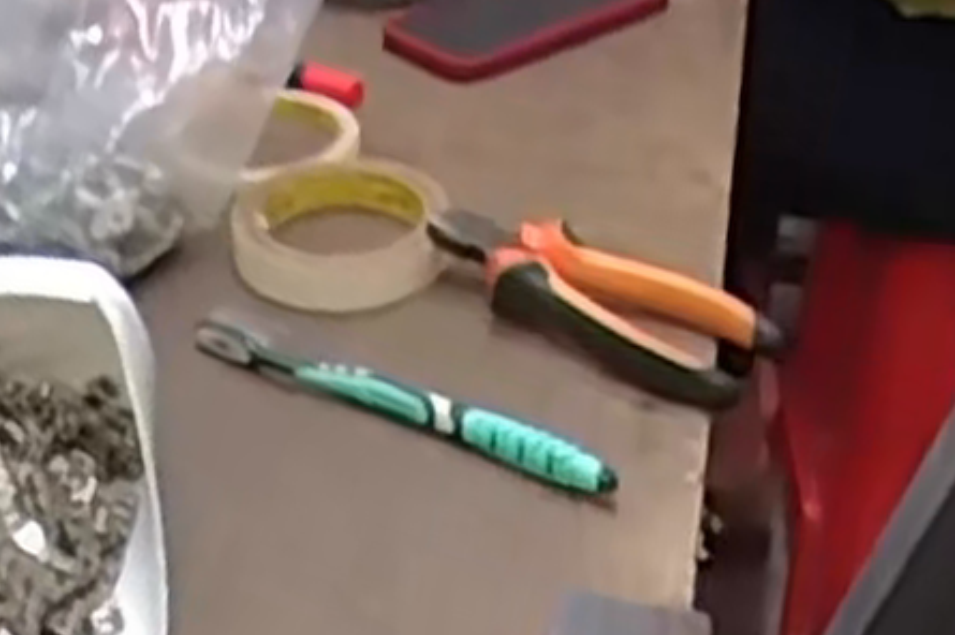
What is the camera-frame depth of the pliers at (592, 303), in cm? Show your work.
Edge pixels: (444, 212), (775, 353)
True size across the view: about 14.9 cm
Size in the image = sqrt((775 - 444)^2 + (353 - 212)^2) = 360 px
Focal length: about 1640 px
Depth = focal length * true size / size in the image = 1640 * 14.9 / 360 = 67.9 cm
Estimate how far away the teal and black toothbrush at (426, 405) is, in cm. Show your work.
Edge pixels: (199, 324), (618, 483)
True size across the view: about 17.3 cm
Size in the image = sqrt((618 - 199)^2 + (483 - 324)^2) = 448 px
Depth = focal length * true size / size in the image = 1640 * 17.3 / 448 = 63.3 cm
